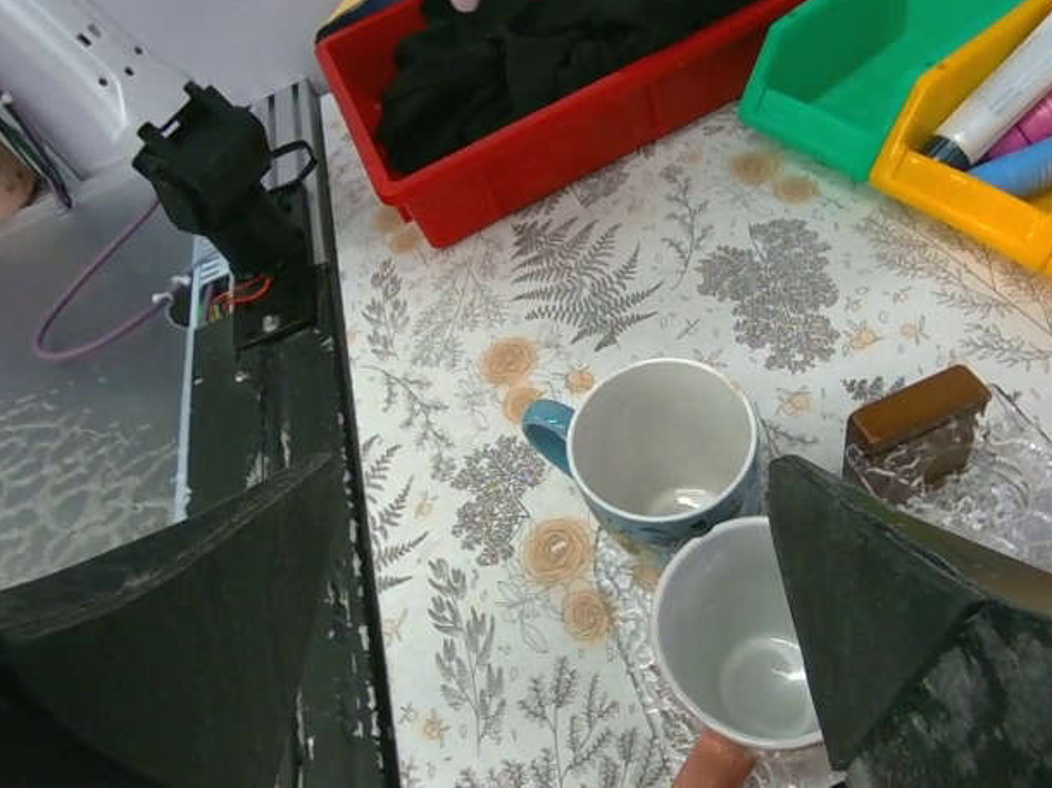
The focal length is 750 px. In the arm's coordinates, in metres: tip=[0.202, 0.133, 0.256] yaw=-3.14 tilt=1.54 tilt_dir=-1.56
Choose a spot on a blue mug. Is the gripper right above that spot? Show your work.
Blue mug: at (654, 447)
Spot straight below the gripper: (668, 681)
Offset right in the image ≈ -0.003 m
Offset up in the image ≈ 0.128 m
Image right, in the arm's axes = (cos(yaw), sin(yaw)) = (cos(-3.14), sin(-3.14)) = (-1.000, -0.002)
Image up, in the arm's axes = (-sin(yaw), cos(yaw)) = (0.002, -1.000)
Move = offset right × image right + offset up × image up = -0.003 × (-1.000, -0.002) + 0.128 × (0.002, -1.000) = (0.003, -0.128) m
New position = tip + move = (0.202, 0.133) + (0.003, -0.128) = (0.205, 0.005) m
Length of the move = √(0.003² + (-0.128)²) = 0.128 m
Lined up (within 0.02 m)? 0.128 ≥ 0.02, so no
